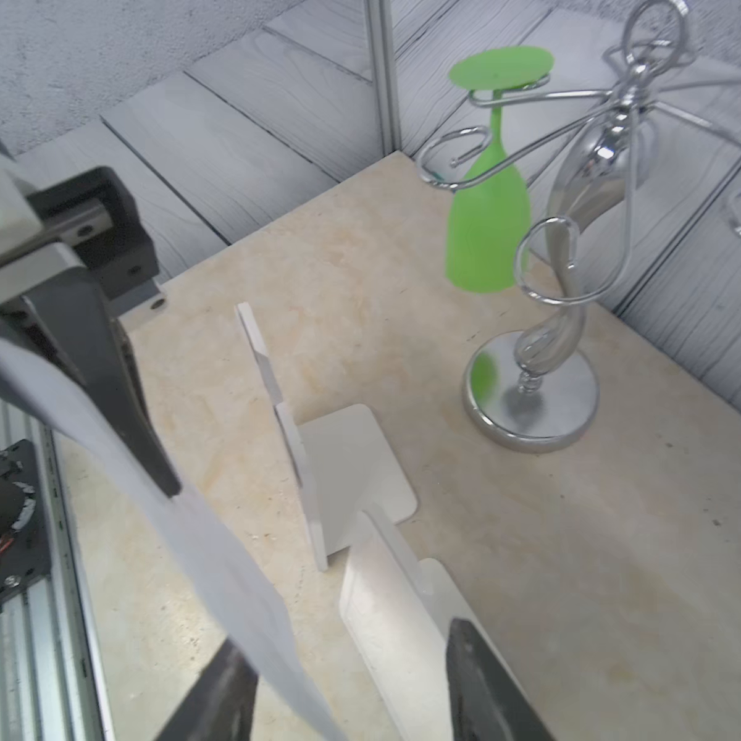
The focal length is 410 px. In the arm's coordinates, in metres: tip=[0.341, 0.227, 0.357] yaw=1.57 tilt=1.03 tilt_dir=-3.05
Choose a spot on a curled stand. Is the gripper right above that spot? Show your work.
Curled stand: pixel (529, 387)
Where the gripper would land: (415, 664)
Error right in the picture ~ 0.144 m
Error up in the picture ~ 0.245 m
Picture right, in the arm's axes = (cos(yaw), sin(yaw)) = (cos(1.57), sin(1.57)) = (0.001, 1.000)
Picture up, in the arm's axes = (-sin(yaw), cos(yaw)) = (-1.000, 0.001)
Move = error right * picture right + error up * picture up = 0.144 * (0.001, 1.000) + 0.245 * (-1.000, 0.001) = (-0.245, 0.144) m
New position = tip + move = (0.341, 0.227) + (-0.245, 0.144) = (0.096, 0.371) m
Length of the move = sqrt((-0.245)**2 + 0.144**2) = 0.284 m
Lined up (within 0.02 m)? 0.284 >= 0.02, so no
